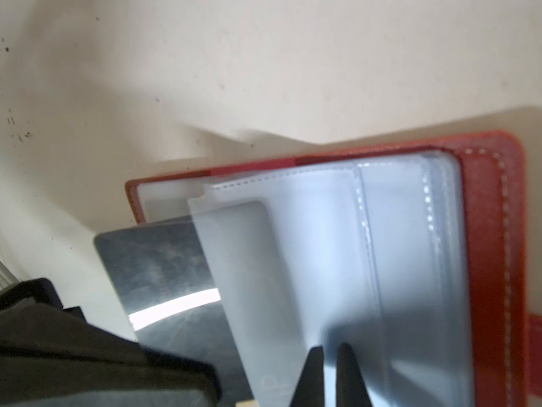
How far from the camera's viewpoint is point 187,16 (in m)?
0.093

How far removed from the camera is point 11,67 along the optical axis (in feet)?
0.656

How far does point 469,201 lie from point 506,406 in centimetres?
5.3

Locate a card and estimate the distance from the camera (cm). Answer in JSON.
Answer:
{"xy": [158, 269], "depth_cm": 11.3}

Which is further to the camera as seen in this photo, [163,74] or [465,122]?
[163,74]

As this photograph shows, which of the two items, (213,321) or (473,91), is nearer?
(473,91)

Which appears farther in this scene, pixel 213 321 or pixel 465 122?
pixel 213 321

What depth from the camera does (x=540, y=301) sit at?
5.5 centimetres

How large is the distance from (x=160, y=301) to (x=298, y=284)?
5.4cm

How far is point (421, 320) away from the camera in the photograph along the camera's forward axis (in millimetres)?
74

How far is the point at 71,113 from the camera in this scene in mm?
167

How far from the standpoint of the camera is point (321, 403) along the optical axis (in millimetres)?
70

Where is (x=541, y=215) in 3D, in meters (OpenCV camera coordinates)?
(0.056, 0.002, 0.050)

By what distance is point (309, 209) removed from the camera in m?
0.087

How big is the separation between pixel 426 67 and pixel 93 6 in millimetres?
129

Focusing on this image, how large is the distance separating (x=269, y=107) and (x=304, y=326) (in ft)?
0.235

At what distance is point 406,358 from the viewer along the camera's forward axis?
0.080 metres

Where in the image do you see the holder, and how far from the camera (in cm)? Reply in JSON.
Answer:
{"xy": [491, 261], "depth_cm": 6.0}

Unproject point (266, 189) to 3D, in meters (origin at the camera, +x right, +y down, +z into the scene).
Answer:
(0.000, -0.004, 0.093)
